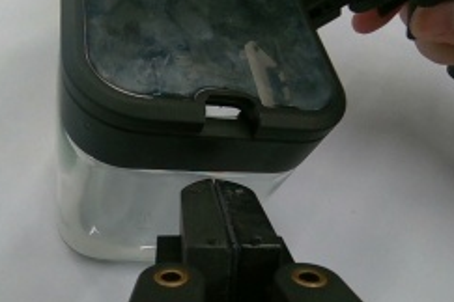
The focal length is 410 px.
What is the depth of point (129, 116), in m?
0.085
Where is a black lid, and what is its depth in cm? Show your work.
Pixel: (178, 49)
Edge pixels: (62, 78), (337, 78)
Apparent size = 337 - 62 = 275 px
Physical size ~ 6.9 cm
Distance from the camera = focal length * physical size / apparent size = 410 * 6.9 / 275 = 10.3 cm
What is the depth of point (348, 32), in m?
0.288
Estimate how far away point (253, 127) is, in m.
0.095
